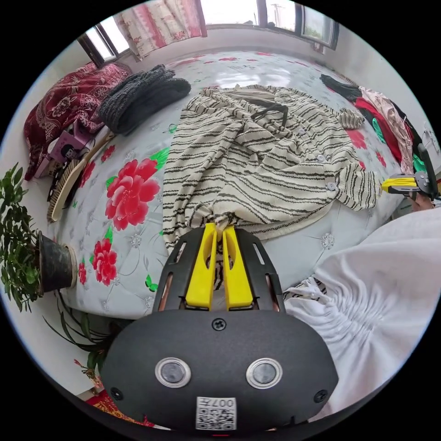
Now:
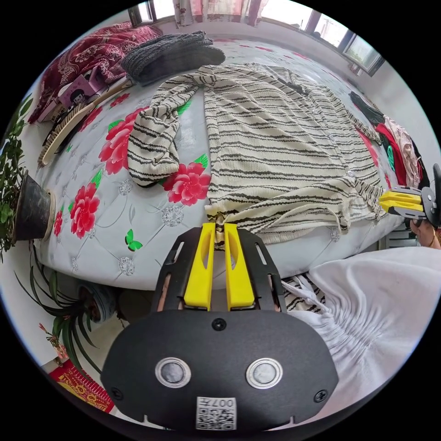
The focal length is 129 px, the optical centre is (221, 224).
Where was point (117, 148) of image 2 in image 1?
[119, 205]
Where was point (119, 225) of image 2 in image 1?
[137, 272]
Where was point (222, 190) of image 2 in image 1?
hidden
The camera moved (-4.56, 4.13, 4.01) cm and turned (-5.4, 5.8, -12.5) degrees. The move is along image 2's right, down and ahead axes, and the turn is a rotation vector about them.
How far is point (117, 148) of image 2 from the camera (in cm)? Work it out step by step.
Match in image 1: (119, 205)
Lens distortion: too large to triangulate
Depth: about 22.4 cm
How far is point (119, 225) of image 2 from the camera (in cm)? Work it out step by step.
Match in image 1: (137, 272)
Lens distortion: too large to triangulate
Depth: about 20.3 cm
